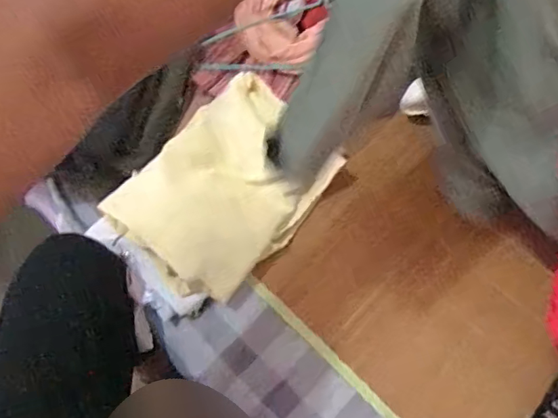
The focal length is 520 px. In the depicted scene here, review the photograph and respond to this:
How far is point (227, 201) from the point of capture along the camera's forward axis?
2.063 ft

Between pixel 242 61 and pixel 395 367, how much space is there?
0.451m

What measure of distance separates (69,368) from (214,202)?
23.9 centimetres

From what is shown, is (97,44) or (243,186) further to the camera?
(243,186)

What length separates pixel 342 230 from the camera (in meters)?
0.644

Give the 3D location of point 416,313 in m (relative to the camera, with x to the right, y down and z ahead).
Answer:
(0.157, 0.120, 0.595)

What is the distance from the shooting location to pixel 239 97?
0.658 meters

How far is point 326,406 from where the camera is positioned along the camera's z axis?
1.856ft

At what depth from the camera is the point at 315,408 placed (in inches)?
22.26

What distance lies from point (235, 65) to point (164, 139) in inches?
5.77

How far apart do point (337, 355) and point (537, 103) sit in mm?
332

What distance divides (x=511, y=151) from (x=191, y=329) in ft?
1.284

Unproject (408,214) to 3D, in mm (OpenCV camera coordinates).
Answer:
(162, 7, 647)

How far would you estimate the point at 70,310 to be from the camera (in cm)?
52.5

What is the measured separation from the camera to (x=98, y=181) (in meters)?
0.661

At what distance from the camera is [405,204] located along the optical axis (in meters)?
0.651

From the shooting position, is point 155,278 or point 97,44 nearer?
point 97,44

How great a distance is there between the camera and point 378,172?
66.8 cm

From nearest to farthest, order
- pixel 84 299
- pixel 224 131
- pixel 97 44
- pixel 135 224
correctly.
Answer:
pixel 97 44 → pixel 84 299 → pixel 135 224 → pixel 224 131

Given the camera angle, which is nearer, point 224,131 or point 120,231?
point 120,231

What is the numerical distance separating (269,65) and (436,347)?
0.409 metres

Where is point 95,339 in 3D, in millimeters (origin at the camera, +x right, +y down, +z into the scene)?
(-187, 134, 530)

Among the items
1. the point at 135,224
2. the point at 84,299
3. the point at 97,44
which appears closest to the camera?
the point at 97,44
